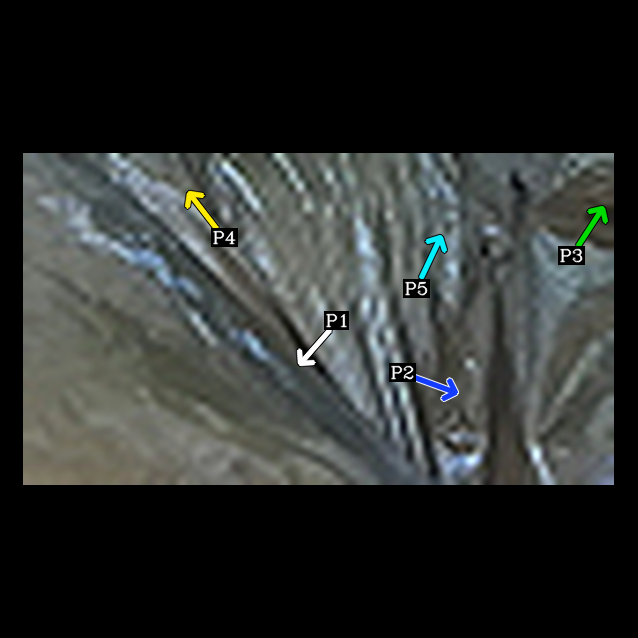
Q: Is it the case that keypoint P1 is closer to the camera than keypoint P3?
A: Yes
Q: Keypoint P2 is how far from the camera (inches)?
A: 5.1
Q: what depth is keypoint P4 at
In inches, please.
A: 5.5
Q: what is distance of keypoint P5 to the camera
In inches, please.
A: 5.8
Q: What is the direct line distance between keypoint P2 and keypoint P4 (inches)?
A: 2.7
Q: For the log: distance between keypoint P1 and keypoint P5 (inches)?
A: 1.8
